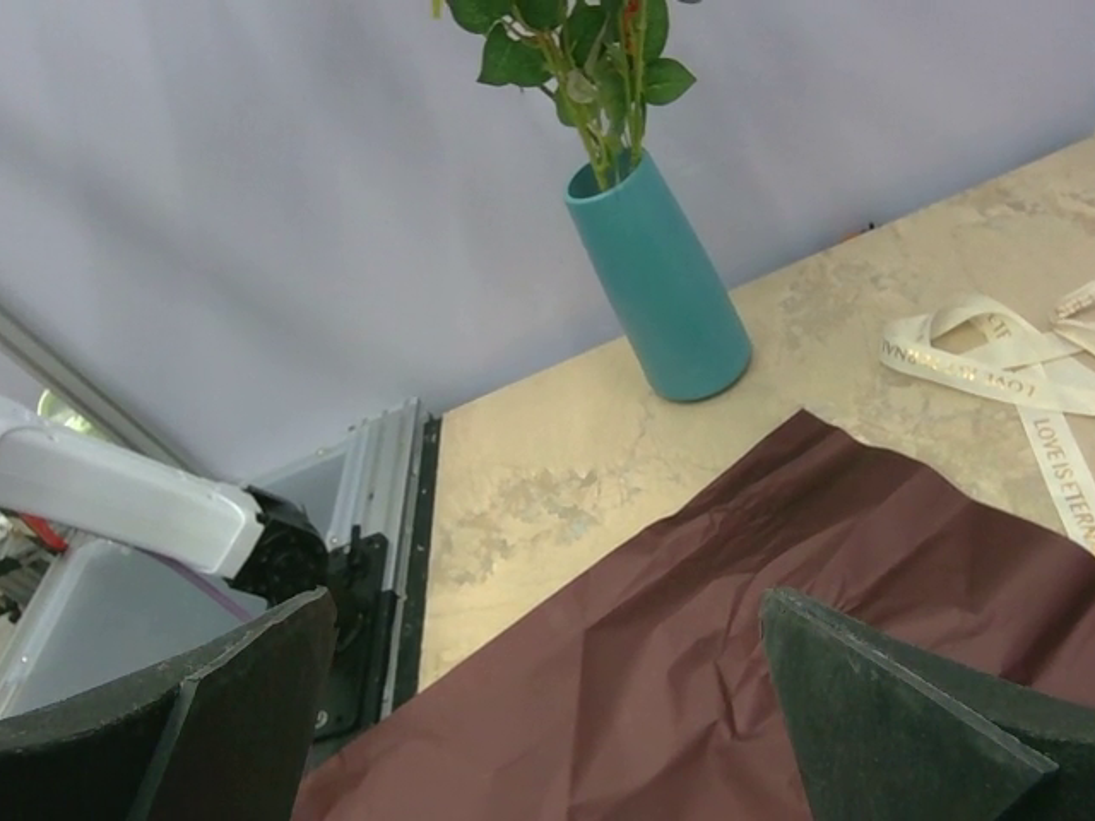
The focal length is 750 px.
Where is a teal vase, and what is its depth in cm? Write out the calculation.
Position in the image: (659, 277)
Opposite edges: (609, 300), (706, 254)
Size in pixels = sqrt((706 - 609)**2 + (300 - 254)**2) = 107 px
Actual size ~ 8.7 cm
Distance = focal length * actual size / size in pixels = 750 * 8.7 / 107 = 61.0 cm
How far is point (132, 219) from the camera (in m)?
0.715
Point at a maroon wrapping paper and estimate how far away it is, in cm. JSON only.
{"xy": [608, 717], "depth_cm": 49.5}
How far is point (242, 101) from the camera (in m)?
0.648
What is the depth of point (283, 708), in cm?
11.4
